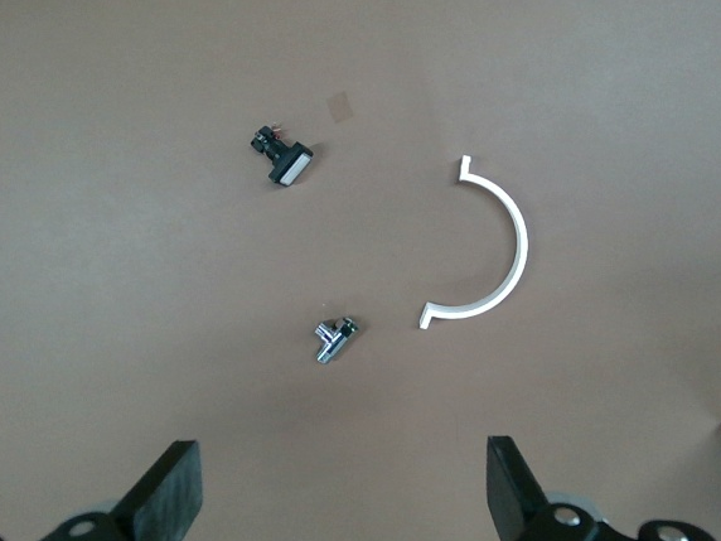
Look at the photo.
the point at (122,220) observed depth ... 23 inches
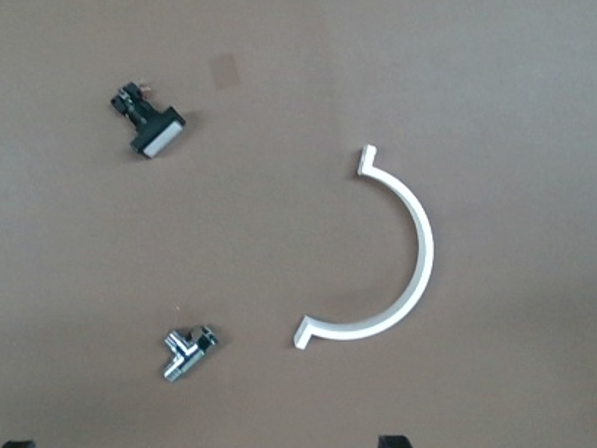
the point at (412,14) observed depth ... 21 inches
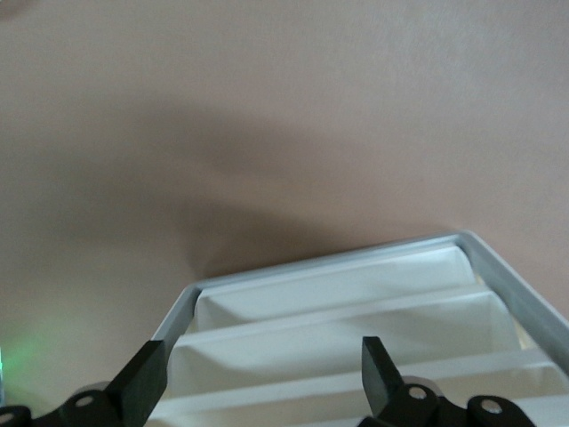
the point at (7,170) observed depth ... 13 inches
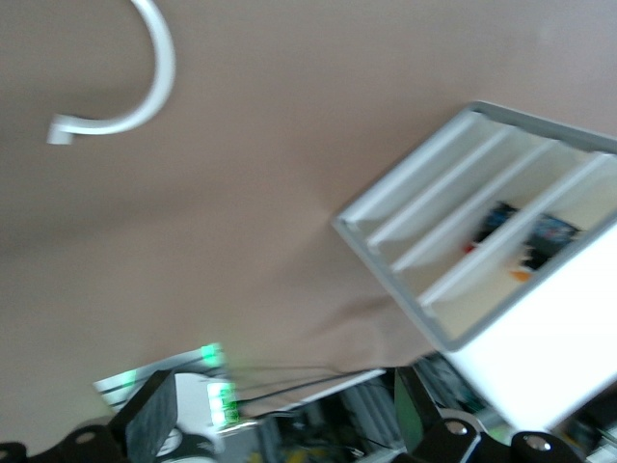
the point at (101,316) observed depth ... 21 inches
